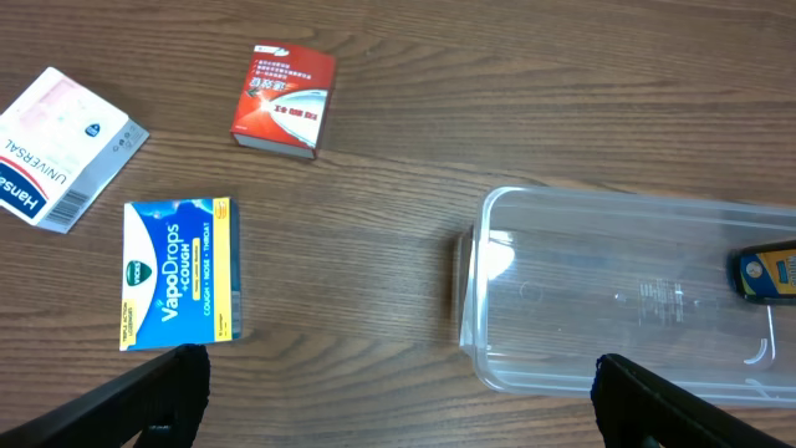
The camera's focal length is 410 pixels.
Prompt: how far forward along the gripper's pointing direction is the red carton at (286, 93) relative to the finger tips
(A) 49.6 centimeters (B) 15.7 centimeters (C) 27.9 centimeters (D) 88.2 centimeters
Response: C

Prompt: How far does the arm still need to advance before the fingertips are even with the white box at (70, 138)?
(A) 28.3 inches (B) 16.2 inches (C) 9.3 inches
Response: C

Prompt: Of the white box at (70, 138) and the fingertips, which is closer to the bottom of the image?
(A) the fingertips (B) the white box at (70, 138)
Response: A

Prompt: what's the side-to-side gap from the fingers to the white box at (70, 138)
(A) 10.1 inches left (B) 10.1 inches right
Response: A

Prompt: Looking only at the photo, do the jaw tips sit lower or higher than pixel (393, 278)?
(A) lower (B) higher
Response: A

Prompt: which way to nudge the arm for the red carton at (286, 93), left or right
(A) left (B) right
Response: A

